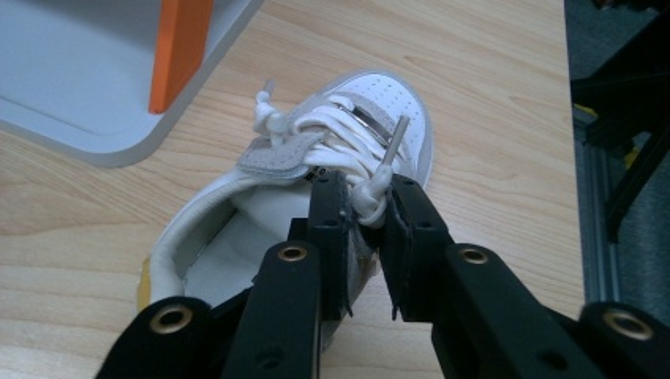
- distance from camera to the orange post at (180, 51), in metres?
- 0.155 metres or so.
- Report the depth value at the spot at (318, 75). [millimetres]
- Close to 206 millimetres.
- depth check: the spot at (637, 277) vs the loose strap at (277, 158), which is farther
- The spot at (637, 277) is further.
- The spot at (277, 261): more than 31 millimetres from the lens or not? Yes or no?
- yes
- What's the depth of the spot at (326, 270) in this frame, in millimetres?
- About 76 millimetres.
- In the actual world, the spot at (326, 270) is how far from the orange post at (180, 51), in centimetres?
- Just about 13.1 centimetres.
